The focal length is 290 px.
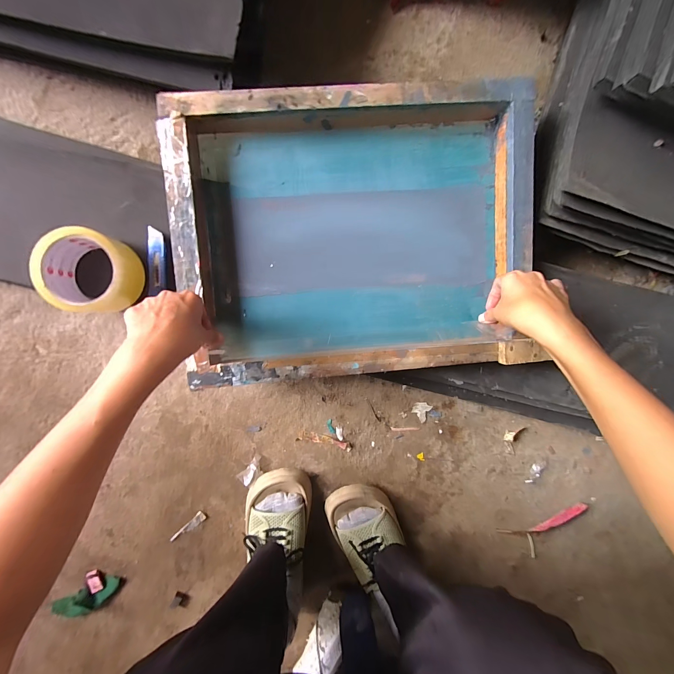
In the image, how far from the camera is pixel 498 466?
0.52 metres

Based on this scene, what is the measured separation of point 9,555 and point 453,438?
1.711 feet

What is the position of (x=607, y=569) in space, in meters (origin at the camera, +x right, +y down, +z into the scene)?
(0.553, 0.476, 0.595)

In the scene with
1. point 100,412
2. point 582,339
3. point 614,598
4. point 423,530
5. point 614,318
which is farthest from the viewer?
point 614,598

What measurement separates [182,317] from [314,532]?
504 millimetres

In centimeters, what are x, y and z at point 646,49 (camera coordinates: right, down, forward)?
(32.1, -29.8, 30.1)

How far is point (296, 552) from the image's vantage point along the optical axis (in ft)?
1.44

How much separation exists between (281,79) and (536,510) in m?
0.83

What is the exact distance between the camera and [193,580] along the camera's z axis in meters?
0.50

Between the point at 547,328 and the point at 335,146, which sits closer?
the point at 547,328

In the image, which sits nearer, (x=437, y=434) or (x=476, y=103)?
(x=476, y=103)

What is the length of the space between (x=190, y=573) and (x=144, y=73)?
29.13 inches

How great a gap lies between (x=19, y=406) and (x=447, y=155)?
73.8cm

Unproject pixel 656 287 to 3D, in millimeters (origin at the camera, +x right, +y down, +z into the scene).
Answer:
(551, -86, 502)

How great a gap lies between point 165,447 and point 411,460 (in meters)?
0.41

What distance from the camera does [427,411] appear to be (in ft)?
1.64

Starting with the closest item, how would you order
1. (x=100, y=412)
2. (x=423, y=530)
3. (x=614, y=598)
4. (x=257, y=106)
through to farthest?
1. (x=100, y=412)
2. (x=257, y=106)
3. (x=423, y=530)
4. (x=614, y=598)

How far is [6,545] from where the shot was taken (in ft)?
0.58

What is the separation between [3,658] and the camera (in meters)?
0.17

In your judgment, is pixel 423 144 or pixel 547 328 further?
pixel 423 144

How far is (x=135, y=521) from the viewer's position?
486 millimetres

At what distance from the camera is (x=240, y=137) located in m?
0.39

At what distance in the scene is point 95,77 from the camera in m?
0.41
